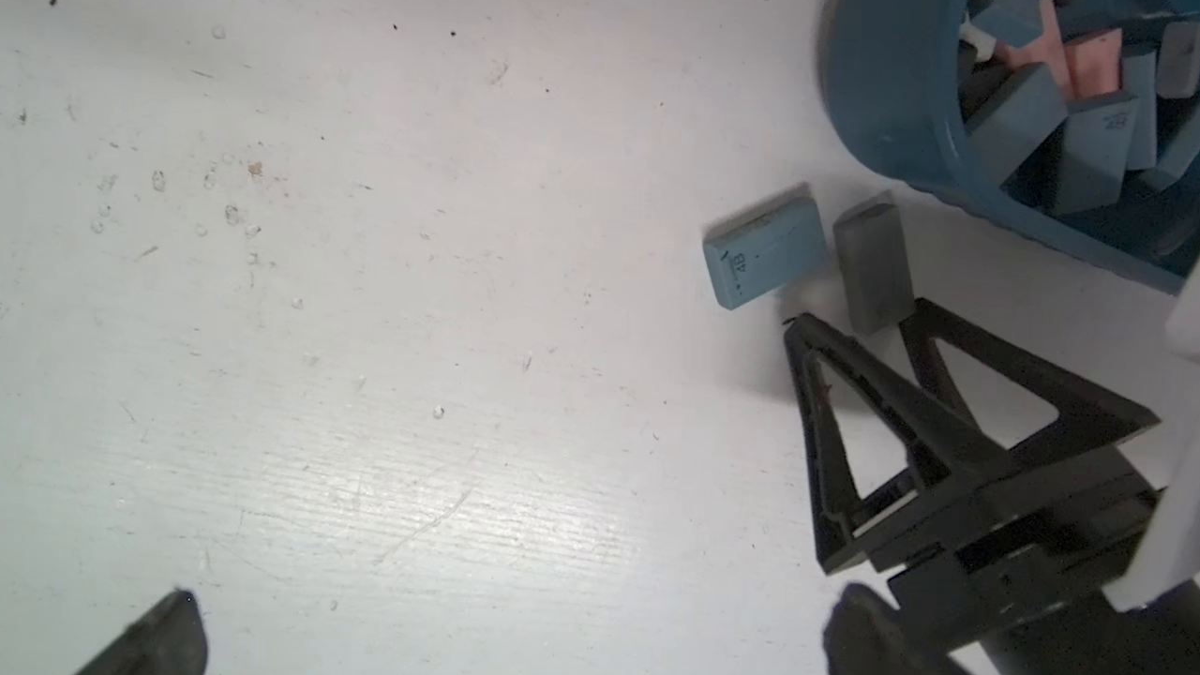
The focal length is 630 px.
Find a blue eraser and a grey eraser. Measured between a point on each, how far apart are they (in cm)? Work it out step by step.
Blue eraser: pixel (766, 250), depth ≈ 23.4 cm
Grey eraser: pixel (865, 234), depth ≈ 25.1 cm
Difference across the image ≈ 4.7 cm
Depth difference = 25.1 - 23.4 = 1.7 cm
Distance = √(difference across the image² + depth difference²) = √(4.7² + 1.7²) = 5.0 cm
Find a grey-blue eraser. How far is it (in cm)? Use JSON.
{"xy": [1022, 113], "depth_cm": 23.7}
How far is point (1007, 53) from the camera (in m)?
0.244
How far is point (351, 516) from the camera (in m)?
0.224
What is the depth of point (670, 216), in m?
0.232
